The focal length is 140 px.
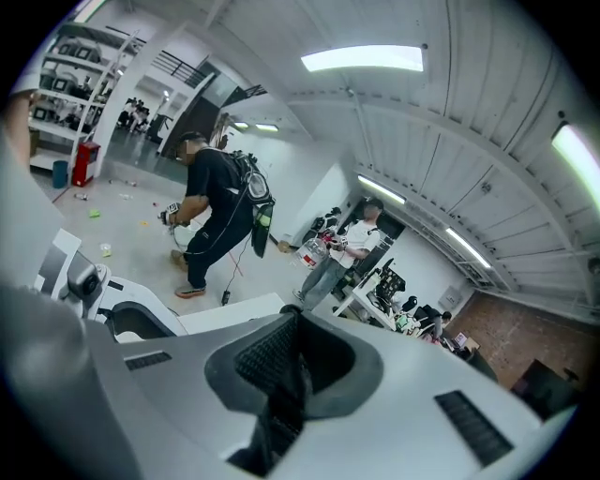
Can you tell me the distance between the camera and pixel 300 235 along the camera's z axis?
370.0 cm

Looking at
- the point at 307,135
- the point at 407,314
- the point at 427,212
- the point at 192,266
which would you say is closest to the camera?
the point at 192,266

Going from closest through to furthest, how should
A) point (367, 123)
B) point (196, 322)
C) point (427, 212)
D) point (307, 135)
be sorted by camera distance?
point (196, 322) → point (367, 123) → point (427, 212) → point (307, 135)

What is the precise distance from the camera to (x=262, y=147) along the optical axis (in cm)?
400.7

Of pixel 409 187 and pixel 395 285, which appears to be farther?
pixel 409 187

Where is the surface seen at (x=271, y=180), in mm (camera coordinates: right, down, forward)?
(-743, -1709, 3653)

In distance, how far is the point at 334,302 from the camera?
266.3 centimetres

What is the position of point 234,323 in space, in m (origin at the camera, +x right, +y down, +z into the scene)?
(-0.184, 0.234, 0.358)

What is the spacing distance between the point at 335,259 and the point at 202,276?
1359 millimetres

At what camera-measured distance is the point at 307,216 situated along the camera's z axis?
337.6 centimetres

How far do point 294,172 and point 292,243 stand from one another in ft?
5.80

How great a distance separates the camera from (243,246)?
230.8 cm

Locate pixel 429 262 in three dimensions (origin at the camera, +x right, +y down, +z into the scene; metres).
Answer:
(3.540, 0.513, 3.010)

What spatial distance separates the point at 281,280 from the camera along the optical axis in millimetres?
2205

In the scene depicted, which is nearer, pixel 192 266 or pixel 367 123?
pixel 192 266

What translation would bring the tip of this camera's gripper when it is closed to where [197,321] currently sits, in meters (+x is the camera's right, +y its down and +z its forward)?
(-0.251, 0.146, 0.183)

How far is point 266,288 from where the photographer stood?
5.998 ft

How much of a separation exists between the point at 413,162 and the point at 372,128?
0.88m

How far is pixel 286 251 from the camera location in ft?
10.96

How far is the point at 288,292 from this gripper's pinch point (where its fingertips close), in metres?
2.08

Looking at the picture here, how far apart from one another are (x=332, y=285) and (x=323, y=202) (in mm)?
2384

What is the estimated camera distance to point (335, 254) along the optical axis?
1.58 metres

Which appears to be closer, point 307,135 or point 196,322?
point 196,322

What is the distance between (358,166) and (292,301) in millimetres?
3450

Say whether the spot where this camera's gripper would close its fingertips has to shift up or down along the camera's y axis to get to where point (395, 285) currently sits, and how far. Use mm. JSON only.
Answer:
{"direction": "down", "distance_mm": 365}

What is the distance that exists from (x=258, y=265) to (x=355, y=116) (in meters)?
2.87

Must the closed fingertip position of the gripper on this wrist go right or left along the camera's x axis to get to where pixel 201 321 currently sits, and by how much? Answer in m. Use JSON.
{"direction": "left", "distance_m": 0.245}
